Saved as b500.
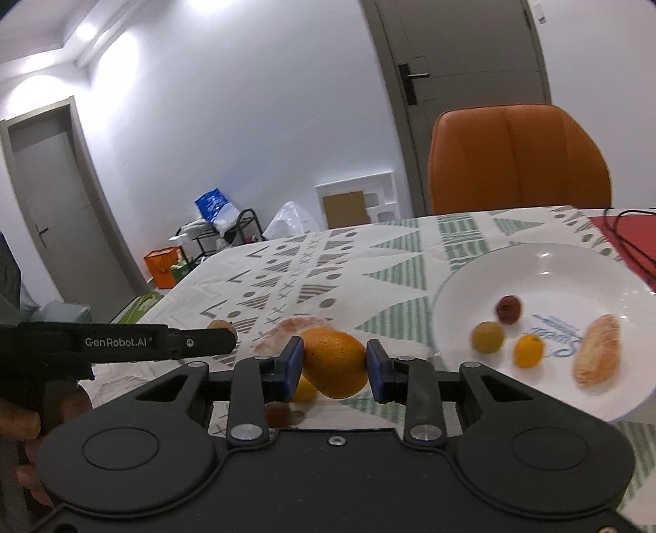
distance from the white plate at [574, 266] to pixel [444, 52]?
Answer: The distance from the white plate at [574, 266] to pixel [444, 52] is 1.48 meters.
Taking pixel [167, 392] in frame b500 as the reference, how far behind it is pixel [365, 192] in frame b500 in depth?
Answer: Pixel [365, 192] in frame b500 is more remote from the camera than pixel [167, 392] in frame b500 by 1.61 meters.
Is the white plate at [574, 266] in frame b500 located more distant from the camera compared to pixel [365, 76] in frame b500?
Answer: No
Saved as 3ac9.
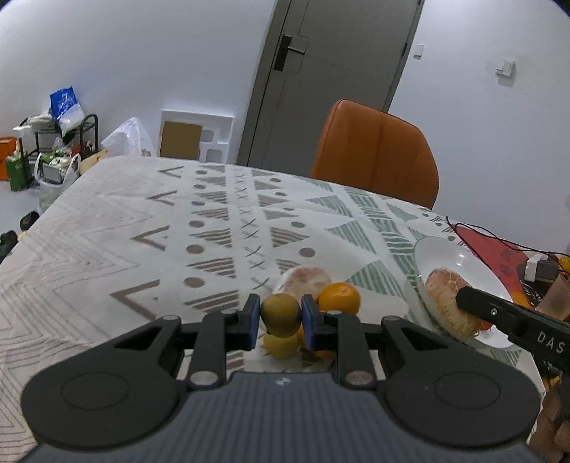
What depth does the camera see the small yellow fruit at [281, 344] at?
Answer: In camera coordinates, the small yellow fruit at [281, 344] has a depth of 0.19 meters.
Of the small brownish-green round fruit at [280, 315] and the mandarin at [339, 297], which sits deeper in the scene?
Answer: Between the small brownish-green round fruit at [280, 315] and the mandarin at [339, 297], the one lying at greater depth is the mandarin.
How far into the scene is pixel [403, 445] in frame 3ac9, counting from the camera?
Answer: Along the camera's viewing axis, pixel [403, 445] in frame 3ac9 is 0.04 meters out.
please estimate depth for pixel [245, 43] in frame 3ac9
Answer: The distance from the camera to pixel [245, 43] in frame 3ac9 is 1.21 meters.
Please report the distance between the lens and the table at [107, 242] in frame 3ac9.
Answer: The depth of the table at [107, 242] in frame 3ac9 is 0.23 meters.
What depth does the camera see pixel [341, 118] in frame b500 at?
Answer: The distance from the camera to pixel [341, 118] in frame b500 comes out to 1.52 meters.
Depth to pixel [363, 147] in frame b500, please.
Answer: The photo places pixel [363, 147] in frame b500 at a depth of 1.58 meters.
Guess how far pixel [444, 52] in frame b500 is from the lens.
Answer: The estimated depth of pixel [444, 52] in frame b500 from the camera is 1.18 meters.
